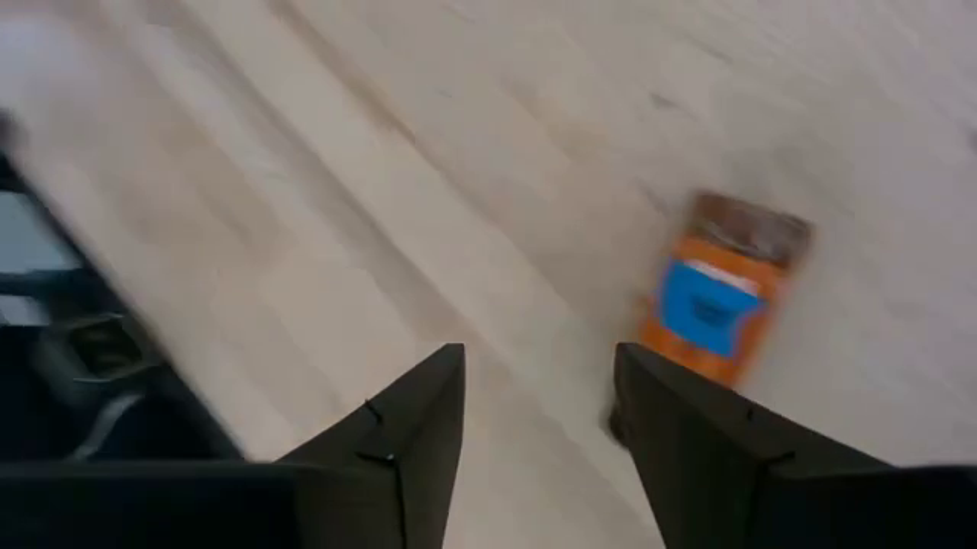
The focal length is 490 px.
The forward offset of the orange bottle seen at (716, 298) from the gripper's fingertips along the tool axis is 67 mm.
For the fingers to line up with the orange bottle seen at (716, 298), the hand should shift 70 mm right.
